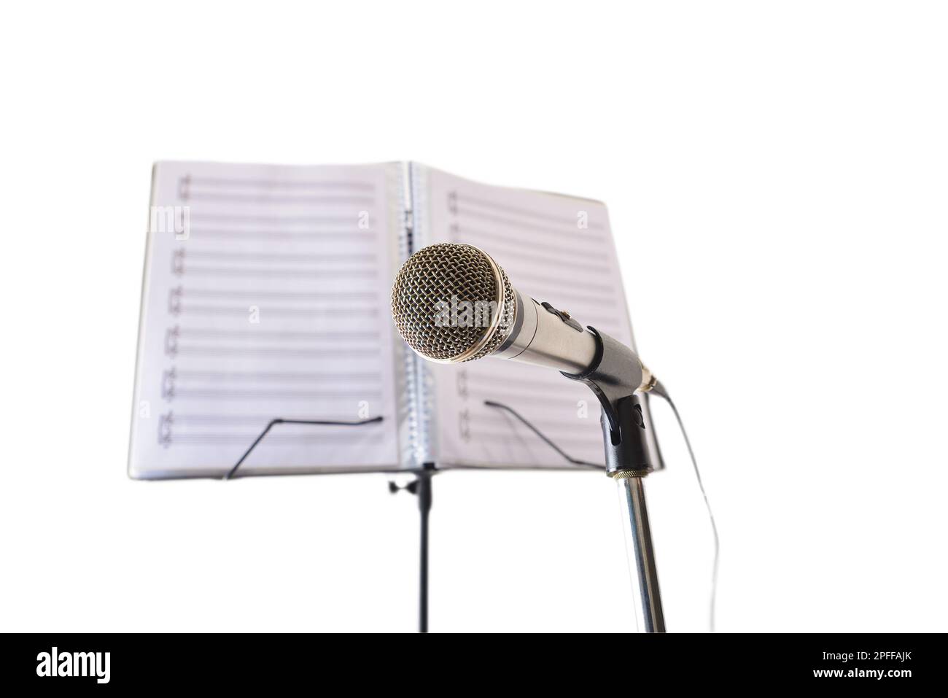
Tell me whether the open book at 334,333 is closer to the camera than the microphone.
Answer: no
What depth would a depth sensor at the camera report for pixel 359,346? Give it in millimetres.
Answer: about 817 mm
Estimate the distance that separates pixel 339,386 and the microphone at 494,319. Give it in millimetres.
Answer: about 365 mm
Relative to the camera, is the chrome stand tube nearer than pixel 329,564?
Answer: yes
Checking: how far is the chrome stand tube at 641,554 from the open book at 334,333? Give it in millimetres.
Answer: about 382 mm
